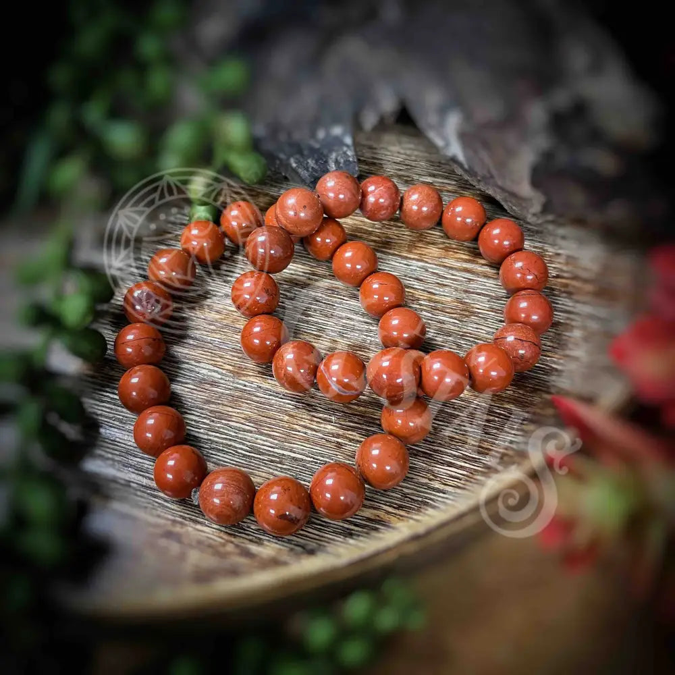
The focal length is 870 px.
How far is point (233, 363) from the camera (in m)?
0.169
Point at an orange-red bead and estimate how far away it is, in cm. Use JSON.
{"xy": [282, 506], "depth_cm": 14.7}
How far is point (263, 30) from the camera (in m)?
0.126
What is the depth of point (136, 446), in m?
0.158
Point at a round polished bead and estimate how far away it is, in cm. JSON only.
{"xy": [383, 461], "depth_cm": 15.0}
